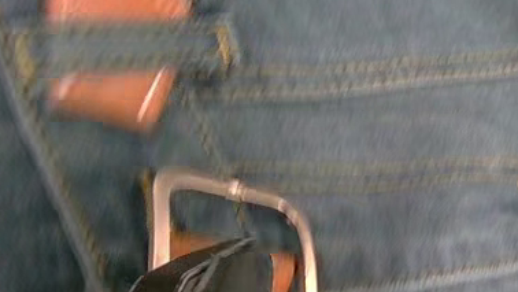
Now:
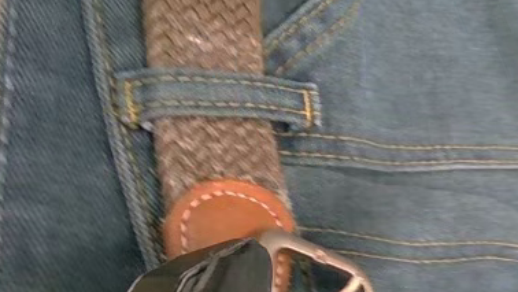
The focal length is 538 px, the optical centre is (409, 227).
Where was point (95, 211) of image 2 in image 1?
[2, 175]
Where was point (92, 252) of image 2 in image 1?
[4, 216]
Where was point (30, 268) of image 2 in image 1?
out of view
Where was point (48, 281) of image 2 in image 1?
out of view
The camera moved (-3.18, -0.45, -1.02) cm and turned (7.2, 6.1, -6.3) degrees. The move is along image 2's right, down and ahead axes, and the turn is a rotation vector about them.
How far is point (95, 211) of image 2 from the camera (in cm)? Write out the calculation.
In image 1: (2, 175)
Lens distortion: too large to triangulate
Depth by eye ~ 12.0 cm
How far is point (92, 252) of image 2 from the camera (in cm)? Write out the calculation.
In image 1: (4, 216)
Lens distortion: too large to triangulate
Depth by eye ~ 11.7 cm
